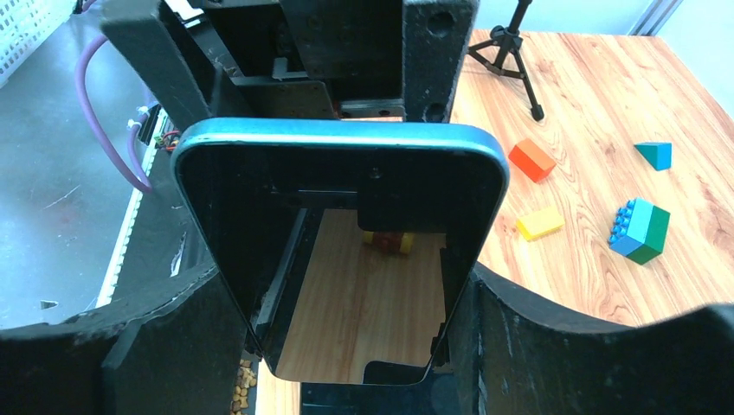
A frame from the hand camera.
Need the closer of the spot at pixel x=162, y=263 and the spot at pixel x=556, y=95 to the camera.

The spot at pixel x=162, y=263.

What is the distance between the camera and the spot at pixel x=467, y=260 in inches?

Approx. 3.9 in.

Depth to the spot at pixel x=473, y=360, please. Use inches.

Approx. 3.9 in.

